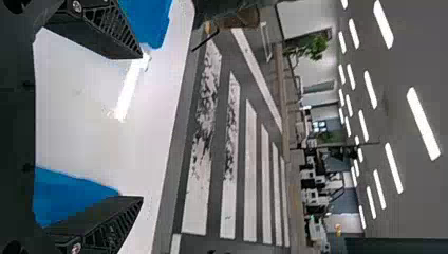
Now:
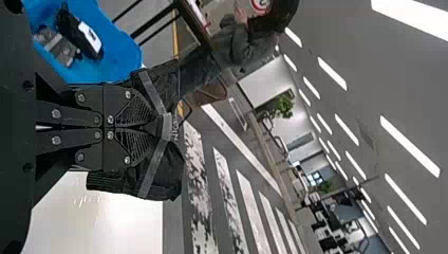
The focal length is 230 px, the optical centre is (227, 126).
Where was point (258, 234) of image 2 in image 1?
[249, 160]
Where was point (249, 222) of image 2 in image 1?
[245, 149]
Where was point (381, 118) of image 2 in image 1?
[410, 90]
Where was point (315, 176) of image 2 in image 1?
[320, 124]
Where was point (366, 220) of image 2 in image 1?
[350, 175]
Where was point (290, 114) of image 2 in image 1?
[319, 57]
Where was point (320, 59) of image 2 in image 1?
[377, 4]
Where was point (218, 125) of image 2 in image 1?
[241, 50]
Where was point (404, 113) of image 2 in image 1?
[436, 92]
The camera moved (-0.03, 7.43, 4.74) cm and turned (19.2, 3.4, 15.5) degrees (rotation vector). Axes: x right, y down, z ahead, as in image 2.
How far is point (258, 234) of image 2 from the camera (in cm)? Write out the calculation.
Match in image 1: (249, 160)
Lens distortion: small
With the camera's turn undone = (249, 160) rotated by (-19.2, -3.4, -15.5) degrees = (257, 238)
Disparity in y = 238 − 234 = 4 px, too small to triangulate
Depth by eye ≈ 328.7 cm
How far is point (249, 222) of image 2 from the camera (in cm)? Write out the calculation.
Match in image 1: (245, 149)
Lens distortion: small
With the camera's turn undone = (245, 149) rotated by (-19.2, -3.4, -15.5) degrees = (249, 227)
Disparity in y = 227 − 222 = 5 px, too small to triangulate
Depth by eye ≈ 323.2 cm
